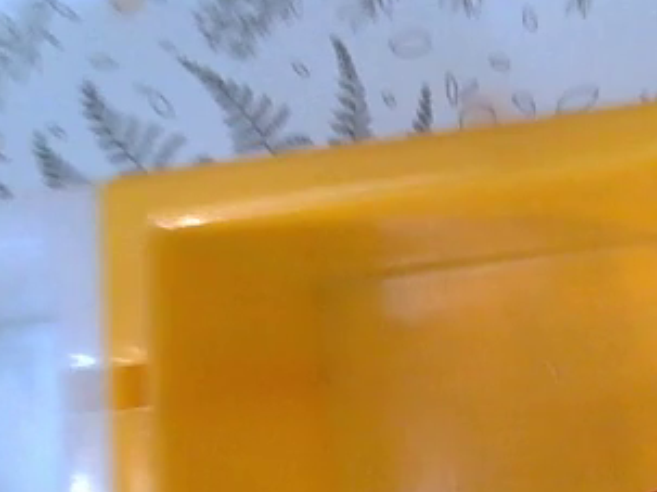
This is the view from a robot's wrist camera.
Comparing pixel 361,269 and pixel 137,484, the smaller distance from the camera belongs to pixel 137,484.
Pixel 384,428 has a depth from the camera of 203 mm.
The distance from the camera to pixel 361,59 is 223 mm.
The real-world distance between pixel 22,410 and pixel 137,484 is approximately 112 mm.
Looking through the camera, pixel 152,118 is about 242 mm away.
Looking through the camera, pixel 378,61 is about 221 mm away.
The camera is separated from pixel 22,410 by 239 mm.
